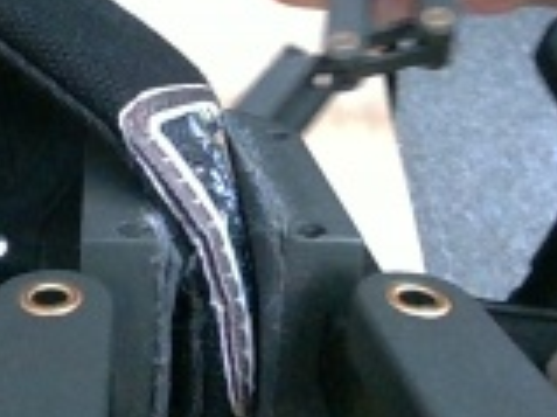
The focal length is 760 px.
Q1. Calculate the distance from the surface at [274, 310] to the surface at [541, 208].
A1. The distance of the surface at [274, 310] from the surface at [541, 208] is about 119.5 cm.

Q2. Calculate the distance from the surface at [313, 26] to the surface at [278, 82].
A2. The distance of the surface at [313, 26] from the surface at [278, 82] is about 19.9 cm.

Q3. Calculate the distance from the surface at [187, 15] to the surface at [488, 85].
A3. The distance of the surface at [187, 15] from the surface at [488, 85] is about 101.9 cm.

Q4. Report the depth value at the surface at [450, 183].
A4. From the viewpoint of this photo, the surface at [450, 183] is 118.6 cm away.

Q5. The surface at [278, 82] or the surface at [313, 26], which one's closer?
A5. Of the surface at [313, 26] and the surface at [278, 82], nearest the camera position is the surface at [278, 82].

Q6. Depth of the surface at [488, 85] from the viewer?
A6. The camera is separated from the surface at [488, 85] by 130.1 cm.

Q7. Of the surface at [541, 208] and the surface at [187, 15], which sits deeper in the scene?
A7. Of the surface at [541, 208] and the surface at [187, 15], the one sitting further away is the surface at [541, 208].

Q8. depth from camera for the surface at [274, 310]
A8. Along the camera's viewing axis, the surface at [274, 310] is 8.2 cm out.

